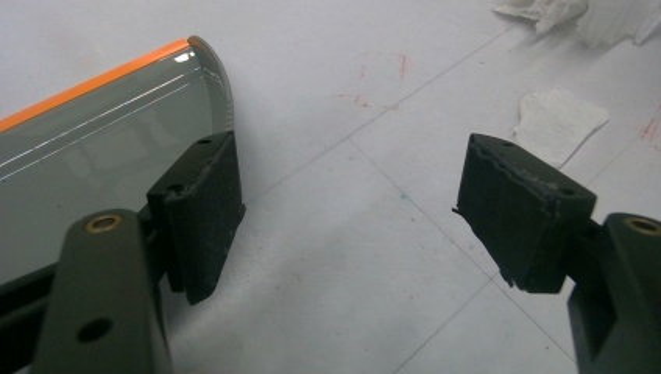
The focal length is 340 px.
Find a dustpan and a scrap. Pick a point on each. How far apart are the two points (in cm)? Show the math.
Dustpan: pixel (94, 147), depth ≈ 17.5 cm
Scrap: pixel (560, 117), depth ≈ 17.5 cm
Difference across the image ≈ 24.3 cm
Depth difference = 17.5 − 17.5 = 0.0 cm
Total distance = √(difference across the image² + depth difference²) = √(24.3² + 0.0²) = 24.3 cm
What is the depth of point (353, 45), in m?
0.206
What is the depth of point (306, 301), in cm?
13.7
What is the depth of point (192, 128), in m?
0.178
